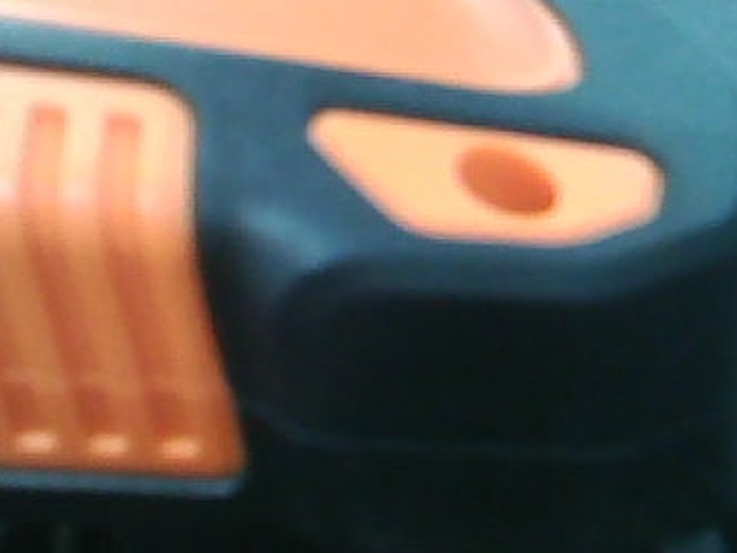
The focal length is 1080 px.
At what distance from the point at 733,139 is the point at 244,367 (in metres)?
0.032

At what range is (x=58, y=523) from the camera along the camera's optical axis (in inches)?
2.65

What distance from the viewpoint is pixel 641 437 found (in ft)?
0.207

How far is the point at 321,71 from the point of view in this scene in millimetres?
65

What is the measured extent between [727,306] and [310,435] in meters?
0.024

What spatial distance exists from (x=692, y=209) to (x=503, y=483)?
1.9 cm

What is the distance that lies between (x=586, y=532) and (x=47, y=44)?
43 mm

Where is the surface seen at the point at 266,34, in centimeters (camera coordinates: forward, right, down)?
(6.6, -0.6, -1.5)

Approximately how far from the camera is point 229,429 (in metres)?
0.064

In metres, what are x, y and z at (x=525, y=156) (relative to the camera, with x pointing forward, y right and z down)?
(0.064, 0.009, -0.007)

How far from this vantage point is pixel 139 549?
0.319 feet

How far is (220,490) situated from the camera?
6.7cm

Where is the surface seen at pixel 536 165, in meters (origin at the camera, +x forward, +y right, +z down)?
(0.063, 0.010, -0.006)

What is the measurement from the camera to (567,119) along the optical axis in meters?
0.066

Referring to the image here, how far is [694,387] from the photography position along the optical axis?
63 mm

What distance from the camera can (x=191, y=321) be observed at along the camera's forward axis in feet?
0.199
